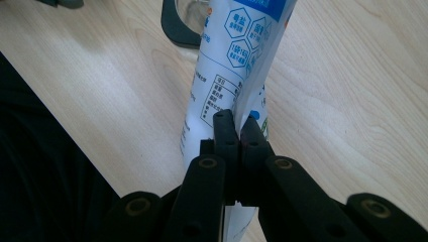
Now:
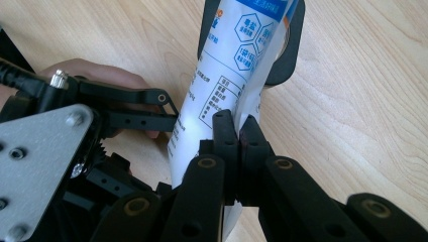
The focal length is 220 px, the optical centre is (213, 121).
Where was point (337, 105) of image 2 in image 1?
[305, 78]
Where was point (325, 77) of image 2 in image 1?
[293, 51]
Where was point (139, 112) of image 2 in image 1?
moved
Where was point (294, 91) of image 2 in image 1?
hidden
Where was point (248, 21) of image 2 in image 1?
moved
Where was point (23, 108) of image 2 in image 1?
moved
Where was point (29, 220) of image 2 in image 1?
out of view
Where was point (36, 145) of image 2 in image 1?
out of view
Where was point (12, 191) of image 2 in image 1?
out of view
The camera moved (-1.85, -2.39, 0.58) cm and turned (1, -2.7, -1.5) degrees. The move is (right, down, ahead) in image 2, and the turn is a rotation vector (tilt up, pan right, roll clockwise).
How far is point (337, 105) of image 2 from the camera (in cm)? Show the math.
In image 1: (305, 78)
Lens distortion: small
With the camera's turn undone = (305, 78) rotated by (-1, 2.7, 1.5) degrees = (318, 84)
Parallax in y = 84 - 105 = -21 px
Pixels from centre = 84 - 121 = -37 px
Depth = (focal length · move down - pixels from centre · move ahead) / parallax = (220 · (-2.39) - (-37) · 0.58) / (-21) = (-525.8 - (-21.46)) / (-21) = -504.34 / (-21) = 24.0 cm
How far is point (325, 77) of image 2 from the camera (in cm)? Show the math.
In image 1: (293, 51)
Lens distortion: small
With the camera's turn undone = (293, 51) rotated by (-1, 2.7, 1.5) degrees = (306, 56)
Parallax in y = 56 - 77 = -21 px
Pixels from centre = 56 - 121 = -65 px
Depth = (focal length · move down - pixels from centre · move ahead) / parallax = (220 · (-2.39) - (-65) · 0.58) / (-21) = (-525.8 - (-37.7)) / (-21) = -488.1 / (-21) = 23.2 cm
